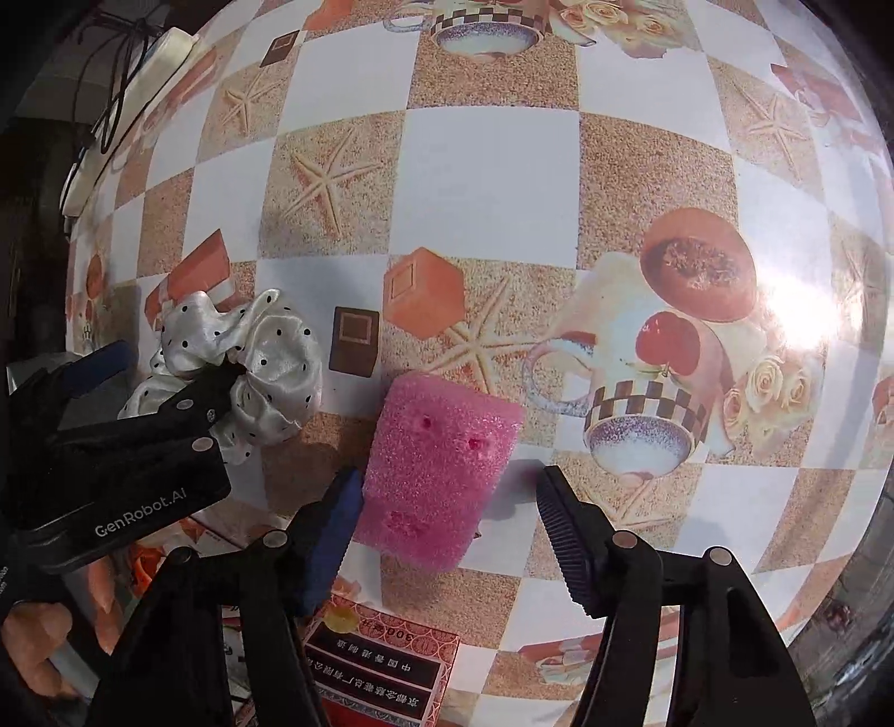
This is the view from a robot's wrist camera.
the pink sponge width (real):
4 cm
